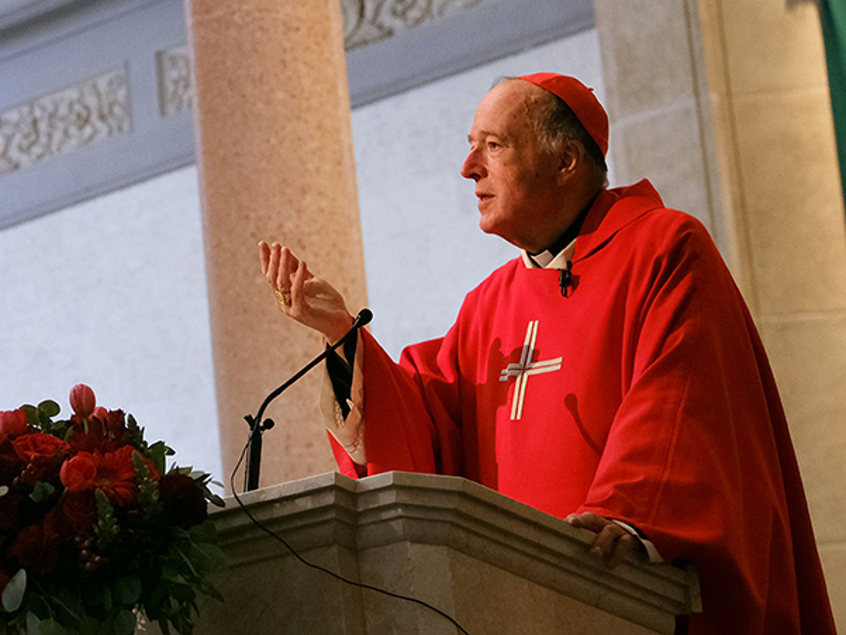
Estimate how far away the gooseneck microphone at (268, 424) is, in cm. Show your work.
Edges: (369, 309), (244, 490)
True size across the view ≈ 33.8 cm
Size in the image = √((369 - 244)² + (490 - 309)²) = 220 px
Focal length ≈ 3940 px
Distance from the camera = focal length × true size / size in the image = 3940 × 33.8 / 220 = 605.3 cm
